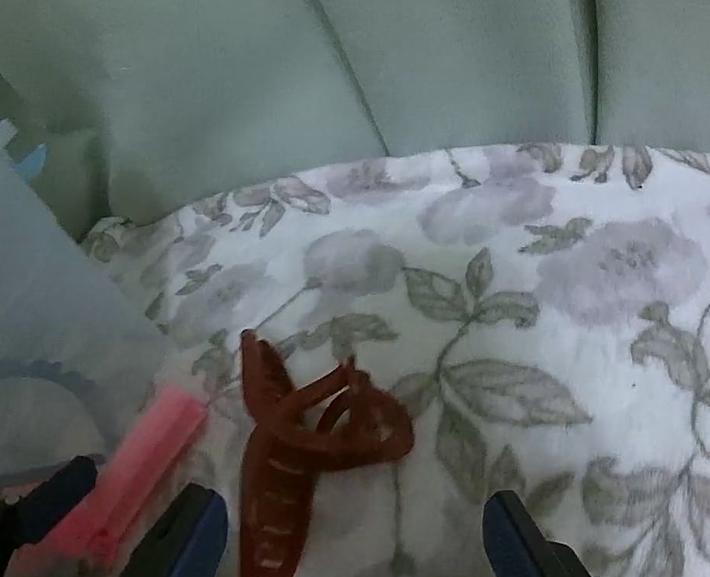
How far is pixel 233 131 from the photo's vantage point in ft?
0.933

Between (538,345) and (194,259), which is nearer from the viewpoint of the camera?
(538,345)

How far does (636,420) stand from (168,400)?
20.1 centimetres

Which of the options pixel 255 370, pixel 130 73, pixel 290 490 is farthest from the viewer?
pixel 130 73

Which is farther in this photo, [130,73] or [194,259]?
[194,259]

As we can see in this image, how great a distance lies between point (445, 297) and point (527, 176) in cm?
8.3

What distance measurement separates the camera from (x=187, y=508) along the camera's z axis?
0.315 ft

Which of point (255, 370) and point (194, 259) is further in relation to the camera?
point (194, 259)

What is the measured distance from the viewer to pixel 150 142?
0.299 metres

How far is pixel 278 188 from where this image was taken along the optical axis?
30.9 cm

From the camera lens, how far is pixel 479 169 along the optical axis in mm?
241

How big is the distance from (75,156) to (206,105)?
0.607 feet

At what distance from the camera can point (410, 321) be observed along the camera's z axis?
0.204 meters

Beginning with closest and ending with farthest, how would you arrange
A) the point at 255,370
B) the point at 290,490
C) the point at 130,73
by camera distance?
the point at 290,490, the point at 255,370, the point at 130,73

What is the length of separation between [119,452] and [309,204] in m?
0.179

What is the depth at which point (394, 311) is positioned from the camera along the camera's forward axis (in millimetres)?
211

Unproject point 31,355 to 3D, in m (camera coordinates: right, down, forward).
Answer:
(-0.149, 0.025, 0.179)

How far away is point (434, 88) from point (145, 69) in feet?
0.537

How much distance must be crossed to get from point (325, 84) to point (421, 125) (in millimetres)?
58

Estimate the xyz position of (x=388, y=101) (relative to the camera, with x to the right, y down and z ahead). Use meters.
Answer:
(0.017, -0.097, 0.229)

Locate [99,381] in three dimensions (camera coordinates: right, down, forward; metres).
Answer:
(-0.133, 0.044, 0.218)

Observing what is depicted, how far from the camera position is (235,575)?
15.5 cm

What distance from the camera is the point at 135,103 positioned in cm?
26.6
